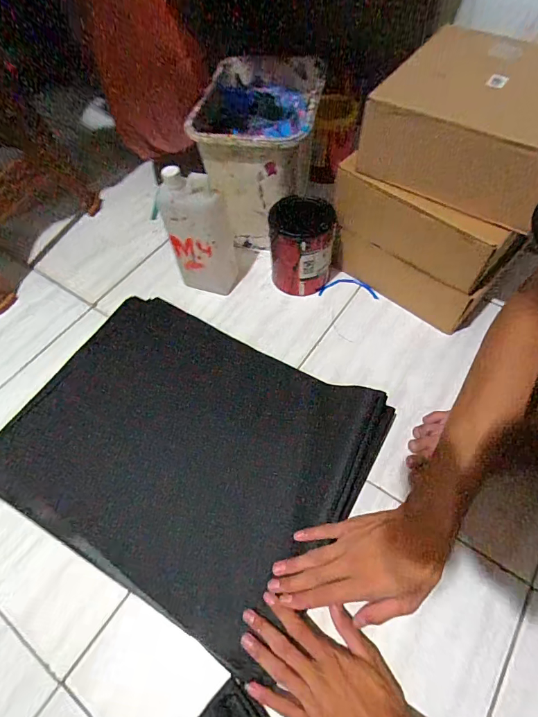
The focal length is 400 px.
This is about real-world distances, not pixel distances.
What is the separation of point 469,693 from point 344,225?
2.093 feet

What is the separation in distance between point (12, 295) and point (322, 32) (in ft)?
2.271

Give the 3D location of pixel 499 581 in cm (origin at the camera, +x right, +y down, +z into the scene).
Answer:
(28.5, 27.5, 49.1)

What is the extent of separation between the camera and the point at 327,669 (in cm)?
41.6

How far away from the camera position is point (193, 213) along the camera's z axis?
2.020 feet

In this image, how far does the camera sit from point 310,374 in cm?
64.4

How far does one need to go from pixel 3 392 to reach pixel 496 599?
80.3cm

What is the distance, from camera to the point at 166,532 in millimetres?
534

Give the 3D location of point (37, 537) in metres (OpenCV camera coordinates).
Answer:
(-0.312, 0.241, 0.537)

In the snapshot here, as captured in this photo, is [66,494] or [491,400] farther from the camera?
[66,494]

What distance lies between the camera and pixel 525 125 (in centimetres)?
77.8

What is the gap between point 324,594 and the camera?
0.424m

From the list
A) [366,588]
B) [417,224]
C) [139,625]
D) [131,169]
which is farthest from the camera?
[131,169]

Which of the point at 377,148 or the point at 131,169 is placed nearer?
the point at 377,148

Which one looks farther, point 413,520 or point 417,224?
point 417,224

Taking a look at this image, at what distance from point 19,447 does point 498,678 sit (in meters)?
0.682

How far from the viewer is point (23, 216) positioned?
873 mm

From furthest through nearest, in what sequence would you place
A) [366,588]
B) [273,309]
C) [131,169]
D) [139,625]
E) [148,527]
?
[131,169] > [273,309] > [148,527] > [139,625] > [366,588]

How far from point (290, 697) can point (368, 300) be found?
1.890 feet

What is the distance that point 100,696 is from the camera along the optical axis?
0.452m

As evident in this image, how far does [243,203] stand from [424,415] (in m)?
0.475

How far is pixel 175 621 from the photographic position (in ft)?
1.560

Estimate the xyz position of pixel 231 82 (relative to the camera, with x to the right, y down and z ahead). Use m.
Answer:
(-0.058, -0.425, 0.612)
